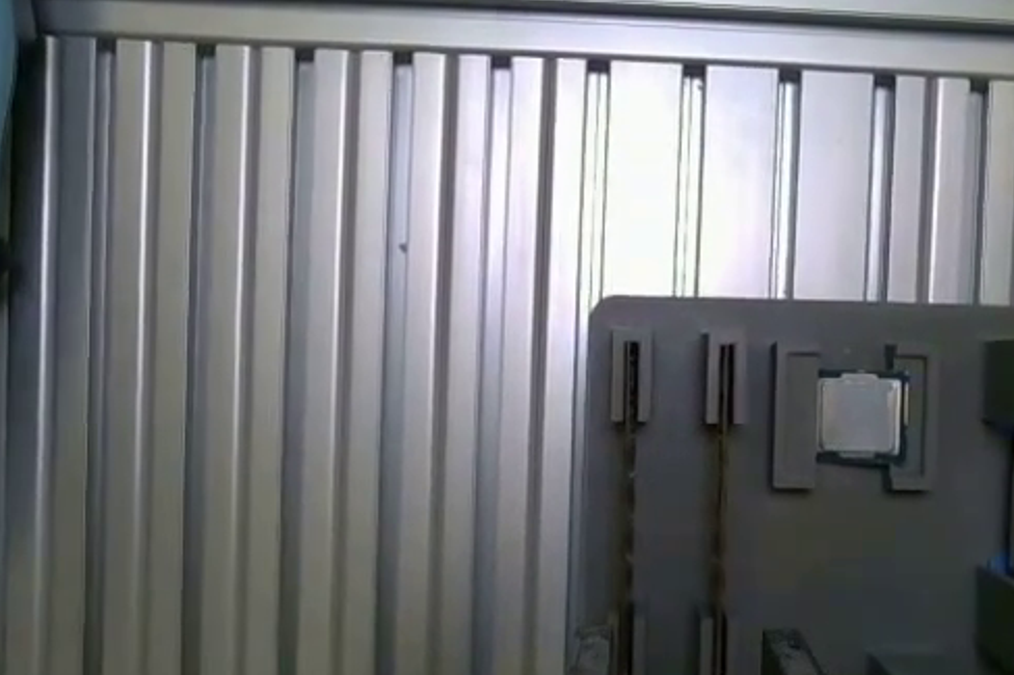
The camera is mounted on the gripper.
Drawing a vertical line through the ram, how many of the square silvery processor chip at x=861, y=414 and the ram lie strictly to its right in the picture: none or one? One.
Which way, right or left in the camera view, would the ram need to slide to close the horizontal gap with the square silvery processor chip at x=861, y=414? Right.
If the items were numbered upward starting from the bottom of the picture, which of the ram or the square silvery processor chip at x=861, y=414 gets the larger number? The square silvery processor chip.
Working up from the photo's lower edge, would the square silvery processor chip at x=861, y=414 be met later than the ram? Yes.
